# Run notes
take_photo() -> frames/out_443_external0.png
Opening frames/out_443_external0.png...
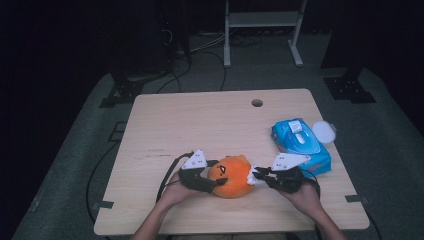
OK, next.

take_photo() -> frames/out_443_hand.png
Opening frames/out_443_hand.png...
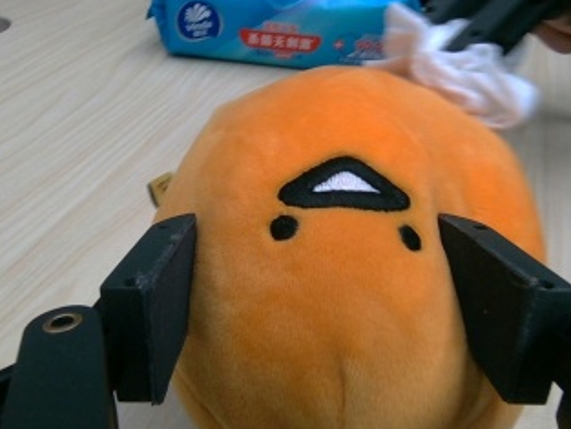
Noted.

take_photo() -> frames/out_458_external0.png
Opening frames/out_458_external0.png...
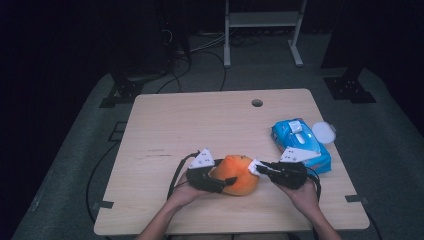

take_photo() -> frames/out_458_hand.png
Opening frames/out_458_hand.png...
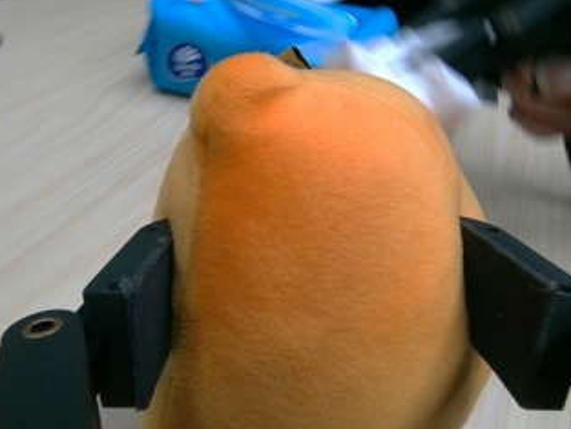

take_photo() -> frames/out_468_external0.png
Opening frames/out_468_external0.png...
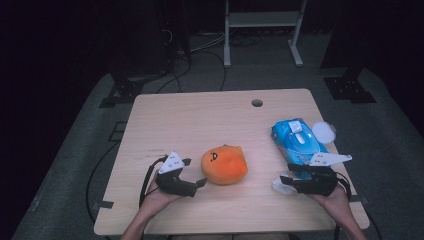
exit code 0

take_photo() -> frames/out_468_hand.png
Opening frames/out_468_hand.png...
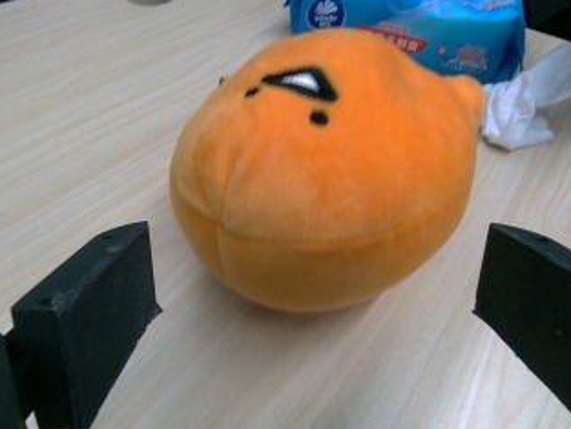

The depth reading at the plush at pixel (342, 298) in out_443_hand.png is 3 inches.
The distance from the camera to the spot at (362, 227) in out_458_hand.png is 3 inches.
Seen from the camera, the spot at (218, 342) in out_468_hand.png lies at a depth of 7 inches.
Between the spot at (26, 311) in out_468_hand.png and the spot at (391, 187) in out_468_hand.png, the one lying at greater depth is the spot at (391, 187) in out_468_hand.png.
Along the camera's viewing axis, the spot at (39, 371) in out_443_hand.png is 2 inches out.
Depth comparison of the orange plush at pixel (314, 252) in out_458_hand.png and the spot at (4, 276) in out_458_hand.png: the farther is the spot at (4, 276) in out_458_hand.png.
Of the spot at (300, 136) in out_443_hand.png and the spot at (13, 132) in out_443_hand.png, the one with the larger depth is the spot at (13, 132) in out_443_hand.png.
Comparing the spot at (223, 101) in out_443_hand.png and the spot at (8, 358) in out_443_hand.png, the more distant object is the spot at (223, 101) in out_443_hand.png.
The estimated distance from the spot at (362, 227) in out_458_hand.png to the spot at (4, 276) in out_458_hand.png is 7 inches.
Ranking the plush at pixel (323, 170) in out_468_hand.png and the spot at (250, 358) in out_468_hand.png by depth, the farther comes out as the spot at (250, 358) in out_468_hand.png.
